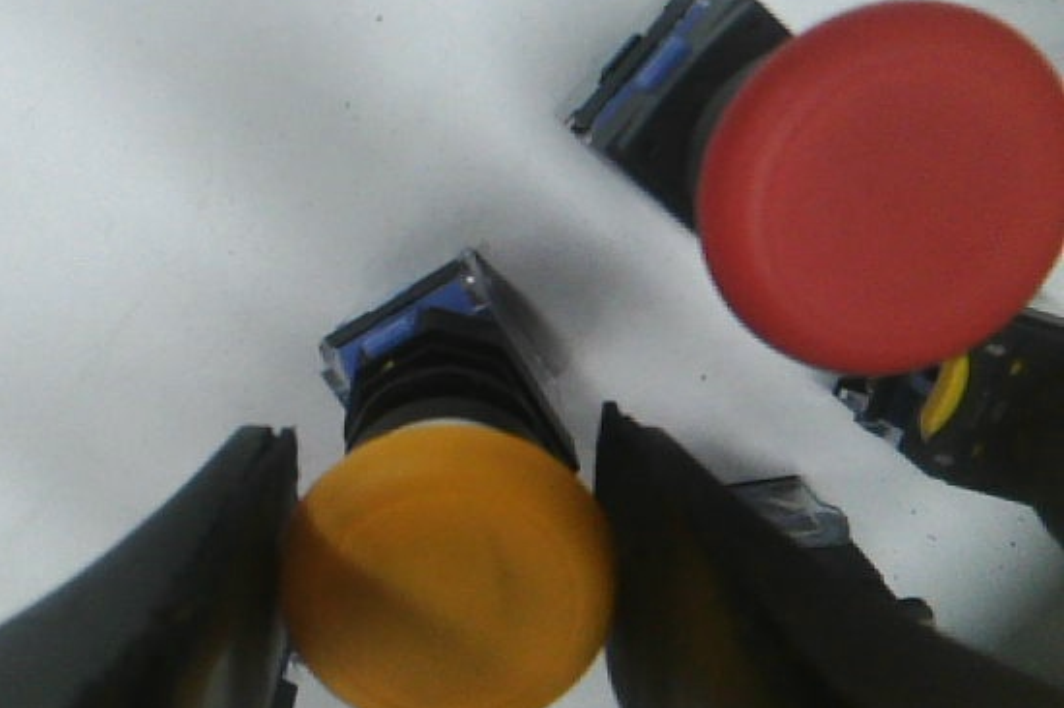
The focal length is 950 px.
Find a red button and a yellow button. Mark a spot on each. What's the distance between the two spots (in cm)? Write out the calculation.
Red button: at (881, 184), depth ≈ 9.4 cm
Yellow button: at (447, 565), depth ≈ 10.1 cm
Difference across the image ≈ 5.8 cm
Depth difference = 10.1 - 9.4 = 0.7 cm
Straight-line distance = √(difference across the image² + depth difference²) = √(5.8² + 0.7²) = 5.8 cm
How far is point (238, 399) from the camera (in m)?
0.18
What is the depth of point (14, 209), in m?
0.17
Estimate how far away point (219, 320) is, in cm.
17.3
